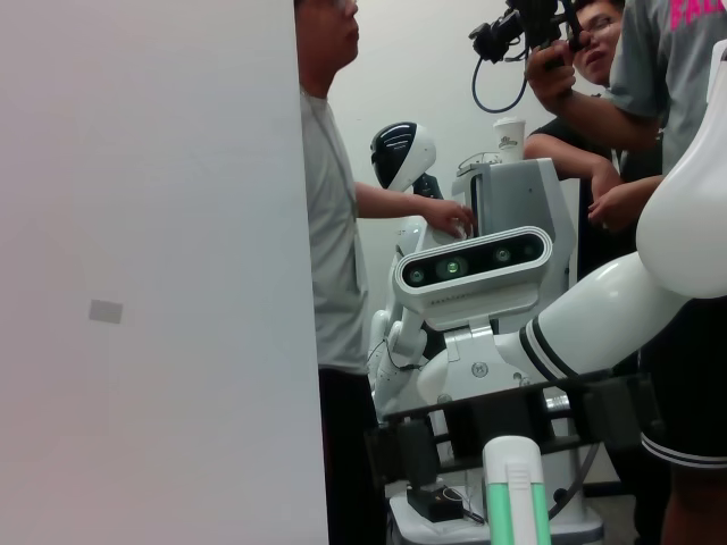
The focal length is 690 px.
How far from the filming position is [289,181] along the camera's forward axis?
0.70 m

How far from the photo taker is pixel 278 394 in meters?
0.70

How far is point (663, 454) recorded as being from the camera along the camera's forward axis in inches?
47.08

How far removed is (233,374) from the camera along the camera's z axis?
699 mm

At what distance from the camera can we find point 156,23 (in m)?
0.68

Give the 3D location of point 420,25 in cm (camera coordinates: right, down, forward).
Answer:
(23.8, -92.0, 255.6)

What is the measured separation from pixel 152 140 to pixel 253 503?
378 mm

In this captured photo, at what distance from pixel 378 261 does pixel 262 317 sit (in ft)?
6.05

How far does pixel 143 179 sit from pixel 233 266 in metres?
0.12

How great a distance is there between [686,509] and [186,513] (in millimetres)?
878

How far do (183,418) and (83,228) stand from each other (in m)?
0.21

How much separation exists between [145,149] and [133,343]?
0.631 feet

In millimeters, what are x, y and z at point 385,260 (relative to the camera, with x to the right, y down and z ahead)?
(109, -56, 2536)

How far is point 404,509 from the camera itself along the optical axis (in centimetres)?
216.3

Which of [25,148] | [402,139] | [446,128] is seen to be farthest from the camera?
[446,128]

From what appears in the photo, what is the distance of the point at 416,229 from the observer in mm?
1860

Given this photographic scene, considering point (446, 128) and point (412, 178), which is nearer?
point (412, 178)

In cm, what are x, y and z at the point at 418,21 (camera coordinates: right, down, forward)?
(22.9, -93.6, 255.4)

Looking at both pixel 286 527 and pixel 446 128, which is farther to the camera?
pixel 446 128

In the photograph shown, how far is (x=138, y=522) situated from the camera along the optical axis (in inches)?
27.40

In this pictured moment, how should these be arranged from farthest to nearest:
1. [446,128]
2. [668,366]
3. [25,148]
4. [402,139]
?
[446,128], [402,139], [668,366], [25,148]

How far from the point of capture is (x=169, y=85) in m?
0.69
